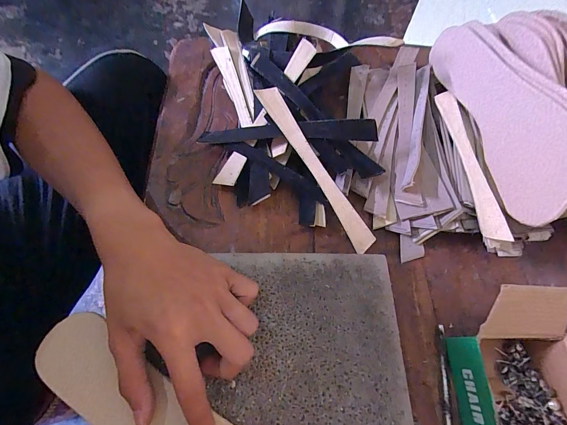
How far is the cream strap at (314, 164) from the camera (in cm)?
30.0
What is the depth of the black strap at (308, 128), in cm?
31.7
